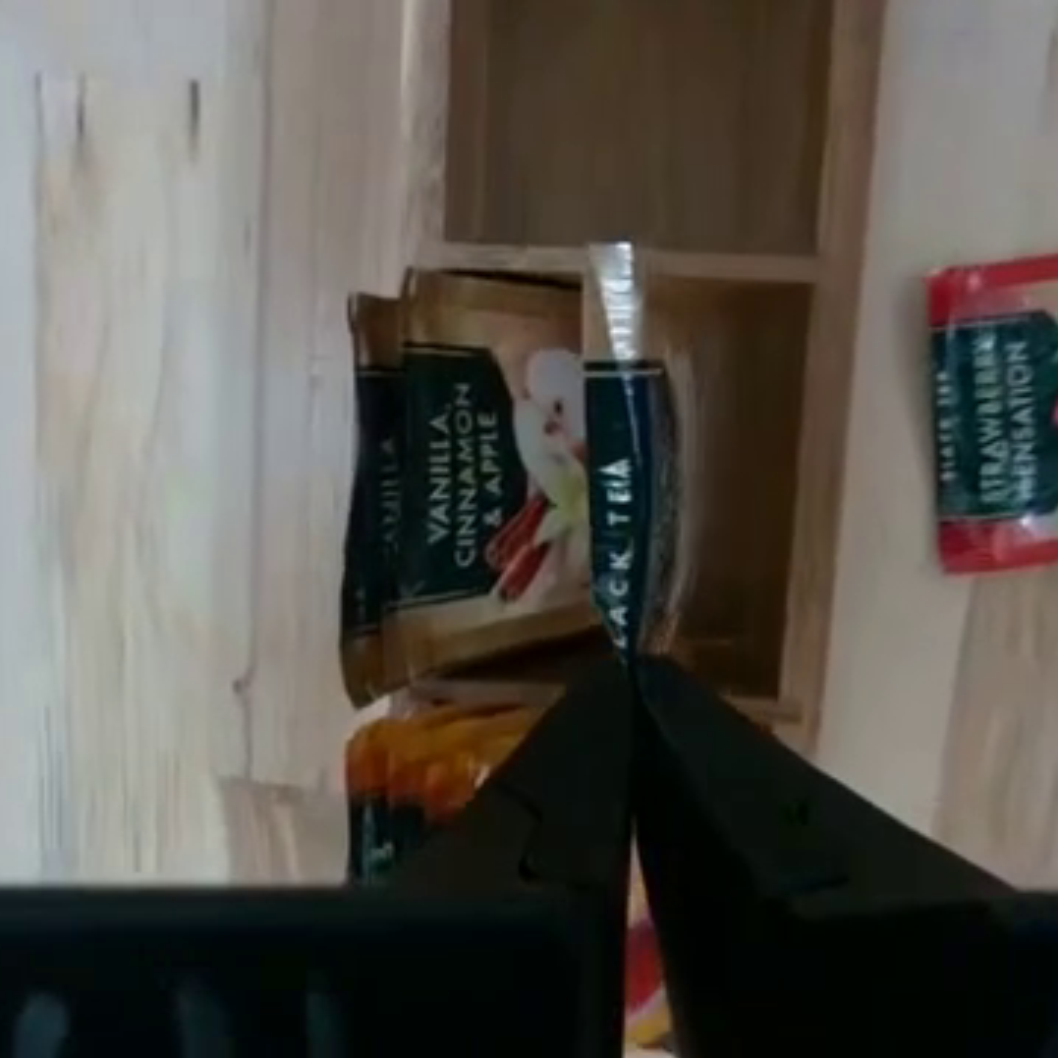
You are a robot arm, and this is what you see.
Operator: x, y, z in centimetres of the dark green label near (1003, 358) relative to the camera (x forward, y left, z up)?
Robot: (19.9, -9.5, 3.8)
